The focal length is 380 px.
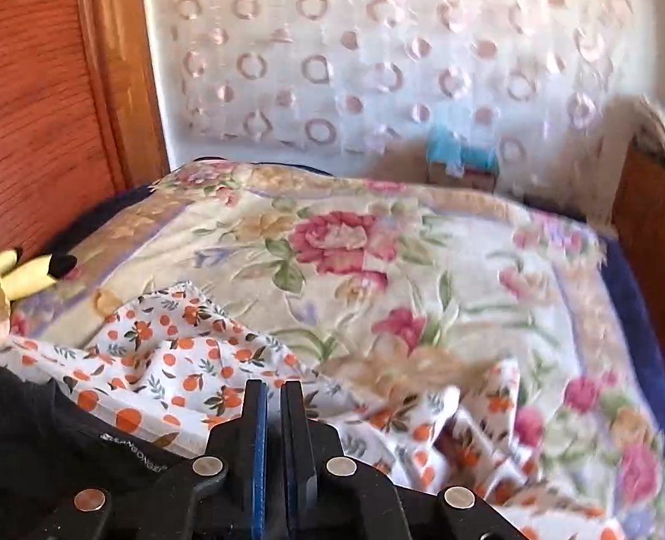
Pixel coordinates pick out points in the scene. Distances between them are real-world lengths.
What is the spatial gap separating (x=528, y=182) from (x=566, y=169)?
0.670 ft

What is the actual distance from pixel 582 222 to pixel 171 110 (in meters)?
2.06

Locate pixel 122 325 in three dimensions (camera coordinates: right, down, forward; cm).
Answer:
(-36.8, 9.6, 60.0)

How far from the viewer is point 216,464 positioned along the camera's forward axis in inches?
2.80

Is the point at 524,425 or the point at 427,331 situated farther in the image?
the point at 427,331

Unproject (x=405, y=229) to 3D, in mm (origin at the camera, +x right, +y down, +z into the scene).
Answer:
(182, -100, 935)

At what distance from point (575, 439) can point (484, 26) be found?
1482mm

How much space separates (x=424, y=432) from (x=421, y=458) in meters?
0.04

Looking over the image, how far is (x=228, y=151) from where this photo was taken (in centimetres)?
176.1

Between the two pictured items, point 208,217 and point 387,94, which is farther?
point 387,94

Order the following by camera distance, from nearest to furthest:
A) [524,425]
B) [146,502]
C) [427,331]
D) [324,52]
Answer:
[146,502]
[524,425]
[427,331]
[324,52]

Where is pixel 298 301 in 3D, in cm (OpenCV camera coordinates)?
(-6.2, 5.8, 71.3)

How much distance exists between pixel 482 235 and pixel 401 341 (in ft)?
1.48

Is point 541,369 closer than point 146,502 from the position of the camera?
No

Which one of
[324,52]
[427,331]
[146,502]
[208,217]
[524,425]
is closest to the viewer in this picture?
[146,502]

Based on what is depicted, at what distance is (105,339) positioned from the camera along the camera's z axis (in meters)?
0.56

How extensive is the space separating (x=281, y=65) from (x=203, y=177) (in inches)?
29.55

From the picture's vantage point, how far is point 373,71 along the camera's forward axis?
145.2 centimetres

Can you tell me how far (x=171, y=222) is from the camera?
34.41 inches

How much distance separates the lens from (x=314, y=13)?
134.2 centimetres

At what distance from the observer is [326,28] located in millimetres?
1373

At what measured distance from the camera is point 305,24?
137.7 cm

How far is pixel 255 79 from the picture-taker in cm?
154.4
